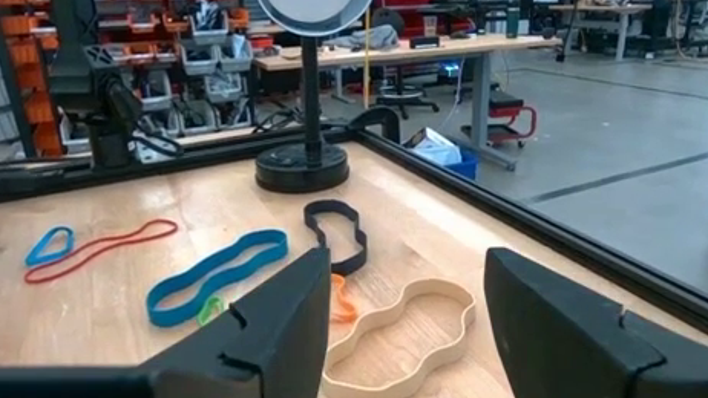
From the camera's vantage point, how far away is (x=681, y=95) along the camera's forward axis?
4224 mm

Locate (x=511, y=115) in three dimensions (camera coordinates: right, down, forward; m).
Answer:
(1.013, -0.540, 3.188)

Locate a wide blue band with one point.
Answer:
[216,276]

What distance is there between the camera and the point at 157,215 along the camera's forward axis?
57.9 centimetres

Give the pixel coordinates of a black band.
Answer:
(336, 234)

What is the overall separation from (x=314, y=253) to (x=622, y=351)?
0.193ft

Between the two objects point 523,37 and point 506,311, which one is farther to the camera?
point 523,37

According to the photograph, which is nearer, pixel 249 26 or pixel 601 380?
pixel 601 380

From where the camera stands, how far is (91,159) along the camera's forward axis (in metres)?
0.707

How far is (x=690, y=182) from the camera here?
2.561 meters

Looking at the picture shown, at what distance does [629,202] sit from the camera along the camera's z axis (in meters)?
2.365

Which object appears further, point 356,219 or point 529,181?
point 529,181

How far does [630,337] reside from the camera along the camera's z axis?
0.067m

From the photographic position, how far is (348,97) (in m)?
3.507

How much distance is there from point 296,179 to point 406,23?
3.067 metres

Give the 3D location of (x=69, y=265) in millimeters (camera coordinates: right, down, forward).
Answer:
(-272, 63, 479)

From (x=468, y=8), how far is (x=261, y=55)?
1562 millimetres

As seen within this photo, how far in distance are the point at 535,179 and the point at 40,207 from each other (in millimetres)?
2475

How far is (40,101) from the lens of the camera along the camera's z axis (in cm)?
224.9

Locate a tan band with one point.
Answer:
[393, 340]
